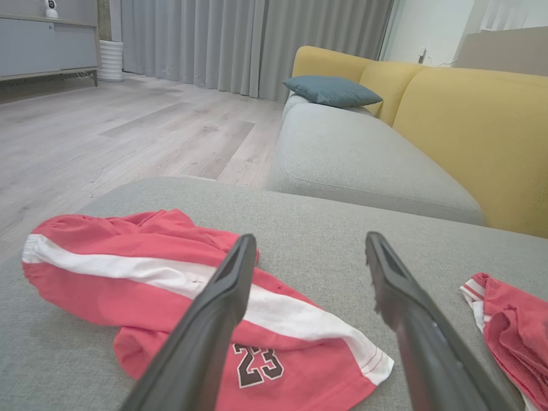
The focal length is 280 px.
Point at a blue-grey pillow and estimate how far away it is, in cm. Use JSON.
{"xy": [335, 92], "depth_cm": 163.3}
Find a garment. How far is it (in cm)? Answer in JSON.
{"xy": [122, 270], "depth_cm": 20.0}
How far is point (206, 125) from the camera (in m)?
2.014
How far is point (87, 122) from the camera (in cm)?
161.6
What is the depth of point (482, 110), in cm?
86.4
